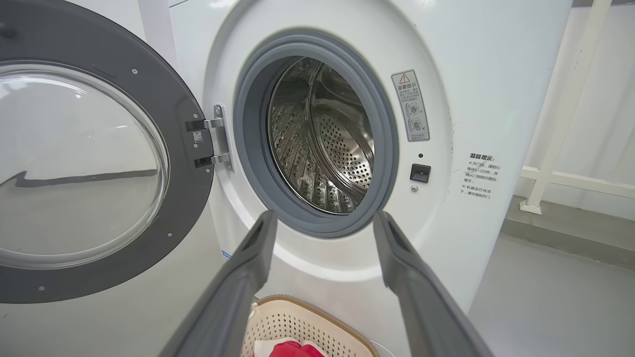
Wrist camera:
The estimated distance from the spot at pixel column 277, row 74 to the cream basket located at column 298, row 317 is 517 millimeters.
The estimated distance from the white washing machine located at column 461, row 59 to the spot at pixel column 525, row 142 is 101 millimeters.
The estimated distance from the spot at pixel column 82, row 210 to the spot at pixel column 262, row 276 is 480 millimeters.
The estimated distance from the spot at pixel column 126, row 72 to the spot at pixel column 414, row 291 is 512 millimeters.
